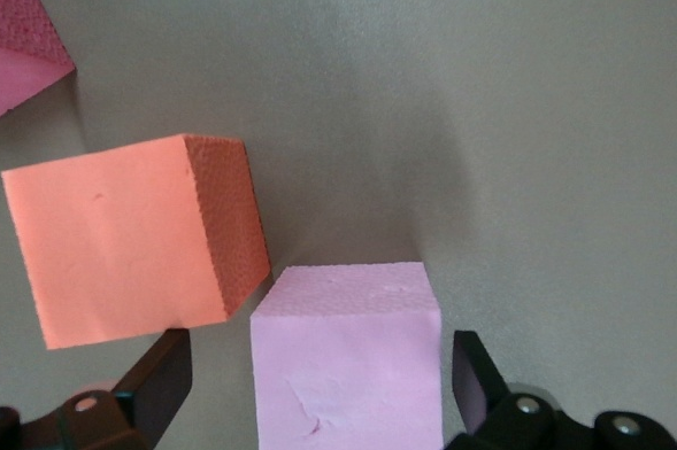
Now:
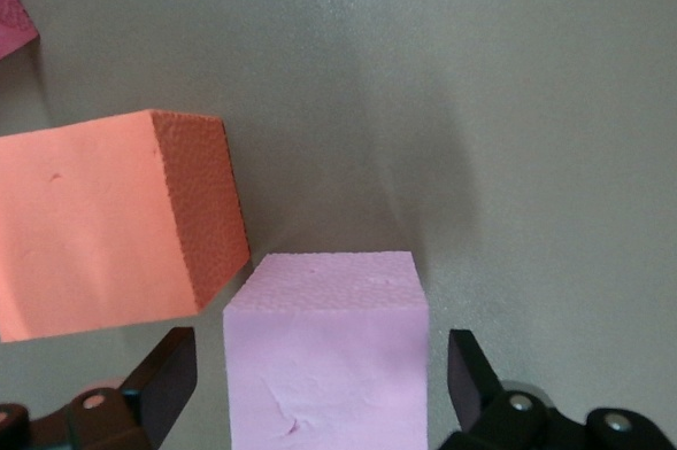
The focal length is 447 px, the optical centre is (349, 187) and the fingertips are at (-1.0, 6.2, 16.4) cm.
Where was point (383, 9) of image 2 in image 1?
[391, 37]
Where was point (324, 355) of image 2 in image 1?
[344, 357]
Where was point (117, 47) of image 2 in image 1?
[147, 78]
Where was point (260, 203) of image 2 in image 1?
[279, 219]
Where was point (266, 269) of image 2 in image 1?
[286, 280]
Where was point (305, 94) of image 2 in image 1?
[320, 116]
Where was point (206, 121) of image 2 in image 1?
[230, 143]
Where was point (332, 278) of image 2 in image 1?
[349, 287]
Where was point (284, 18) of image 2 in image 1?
[299, 47]
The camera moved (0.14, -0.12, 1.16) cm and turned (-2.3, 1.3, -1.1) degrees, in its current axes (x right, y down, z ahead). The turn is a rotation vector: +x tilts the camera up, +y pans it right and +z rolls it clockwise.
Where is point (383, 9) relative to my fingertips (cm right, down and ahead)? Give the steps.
In image 1: (391, 37)
Lens distortion: small
With the camera's turn undone = (391, 37) rotated by (2.3, -1.3, 1.1) degrees = (384, 18)
Disparity in y = 18 - 9 = 9 px, too small to triangulate
Estimated depth ≈ 17.2 cm
Right of the camera = (x - centre x) × depth / focal length = (383 - 349) × 17.2 / 447 = 1.3 cm
Down from the camera = (y - centre y) × depth / focal length = (9 - 187) × 17.2 / 447 = -6.8 cm
From the fingertips = (right, down, depth) - fingertips = (1.3, -6.8, 17.2) - (-1.0, 6.2, 16.4) = (2.3, -13.0, 0.8) cm
Between the fingers? no
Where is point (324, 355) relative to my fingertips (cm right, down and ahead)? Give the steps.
In image 1: (344, 357)
Lens distortion: small
With the camera's turn undone = (344, 357) rotated by (2.3, -1.3, 1.1) degrees = (331, 337)
Disparity in y = 337 - 355 = -18 px
Pixels from centre = 337 - 187 = 150 px
Depth = (focal length × move down - pixels from centre × move ahead) / disparity = (447 × (-0.12) - 150 × 1.16) / (-18) = (-53.64 - 174) / (-18) = -227.64 / (-18) = 12.6 cm
Right of the camera = (x - centre x) × depth / focal length = (324 - 349) × 12.6 / 447 = -0.7 cm
Down from the camera = (y - centre y) × depth / focal length = (355 - 187) × 12.6 / 447 = 4.7 cm
From the fingertips = (right, down, depth) - fingertips = (-0.7, 4.7, 12.6) - (-1.0, 6.2, 16.4) = (0.3, -1.5, -3.8) cm
Between the fingers? maybe
